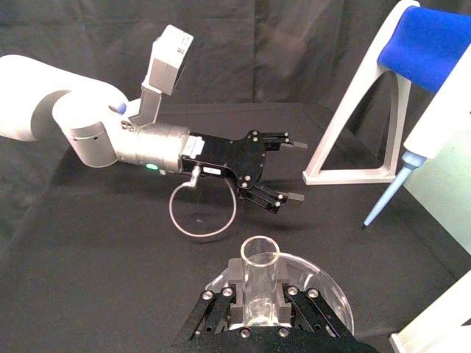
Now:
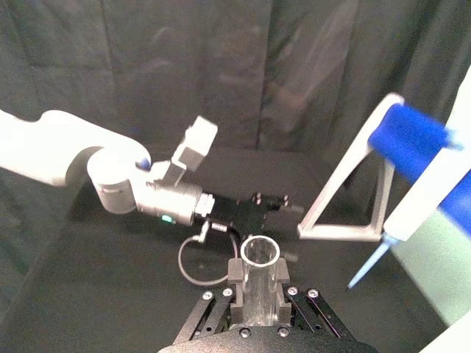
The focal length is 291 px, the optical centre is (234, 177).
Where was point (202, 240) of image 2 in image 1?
[192, 185]
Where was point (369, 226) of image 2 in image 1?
[381, 166]
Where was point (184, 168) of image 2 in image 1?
[158, 94]
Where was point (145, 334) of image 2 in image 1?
[139, 293]
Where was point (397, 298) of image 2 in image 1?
[418, 237]
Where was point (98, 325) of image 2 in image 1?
[88, 287]
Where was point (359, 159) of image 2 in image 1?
[367, 86]
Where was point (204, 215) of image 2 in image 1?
[193, 157]
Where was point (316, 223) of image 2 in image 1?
[322, 169]
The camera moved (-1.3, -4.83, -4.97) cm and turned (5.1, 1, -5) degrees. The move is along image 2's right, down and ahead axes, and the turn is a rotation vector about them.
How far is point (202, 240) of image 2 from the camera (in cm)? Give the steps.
Same point in image 1: (192, 185)
Lens distortion: small
With the camera's turn undone = (192, 185) rotated by (-5.1, -1, 5) degrees = (185, 207)
Shift in y = 207 − 240 = -33 px
Pixels from centre = 207 − 177 = 30 px
Depth = (focal length × move down − pixels from centre × move ahead) / shift = (291 × (-4.83) − 30 × (-4.97)) / (-33) = (-1405.53 − (-149.1)) / (-33) = -1256.43 / (-33) = 38.1 cm
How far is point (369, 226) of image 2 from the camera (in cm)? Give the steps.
Same point in image 1: (381, 166)
Lens distortion: small
With the camera's turn undone = (381, 166) rotated by (-5.1, -1, 5) degrees = (374, 204)
Shift in y = 204 − 226 = -22 px
Pixels from centre = 204 − 177 = 27 px
Depth = (focal length × move down − pixels from centre × move ahead) / shift = (291 × (-4.83) − 27 × (-4.97)) / (-22) = (-1405.53 − (-134.19)) / (-22) = -1271.34 / (-22) = 57.8 cm
